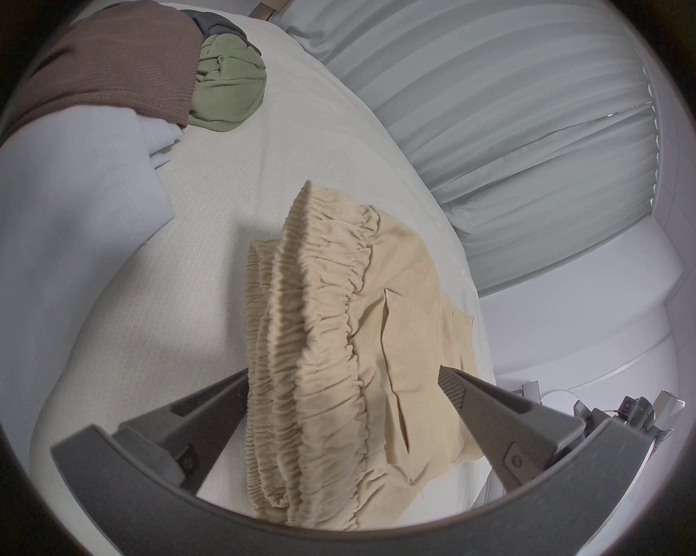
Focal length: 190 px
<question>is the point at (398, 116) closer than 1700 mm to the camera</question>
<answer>Yes.</answer>
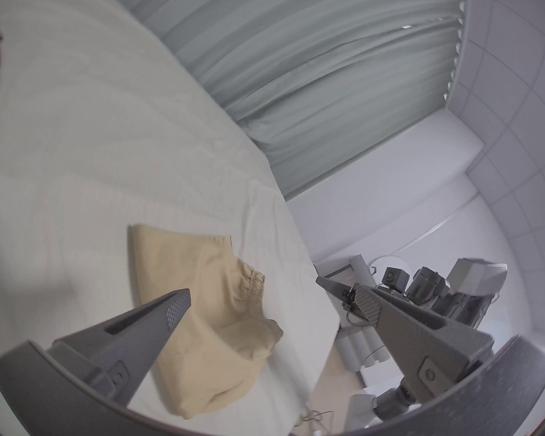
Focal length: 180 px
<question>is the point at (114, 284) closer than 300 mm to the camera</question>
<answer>Yes.</answer>
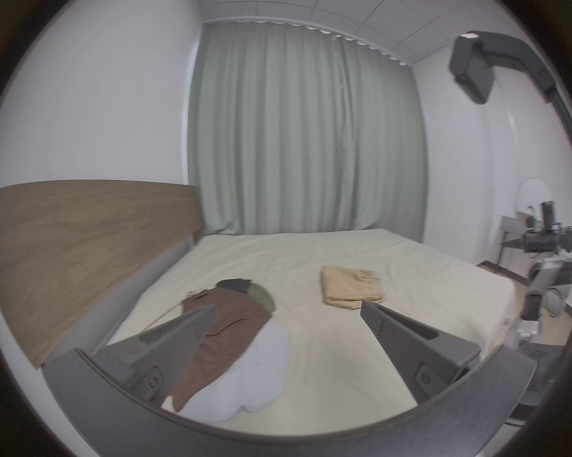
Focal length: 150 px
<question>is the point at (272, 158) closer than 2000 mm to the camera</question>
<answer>Yes.</answer>
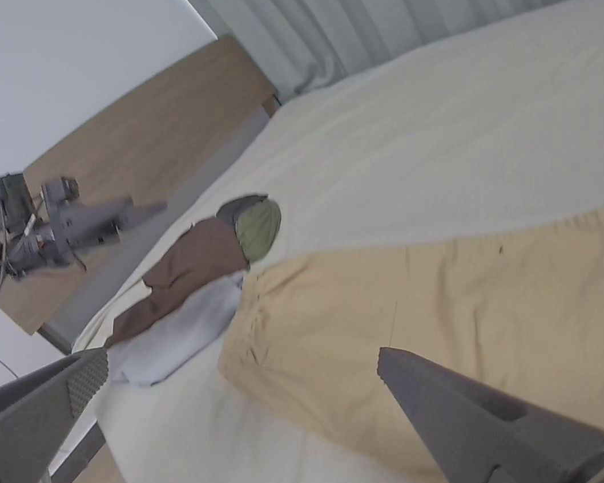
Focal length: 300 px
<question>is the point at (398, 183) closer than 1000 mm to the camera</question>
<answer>Yes.</answer>
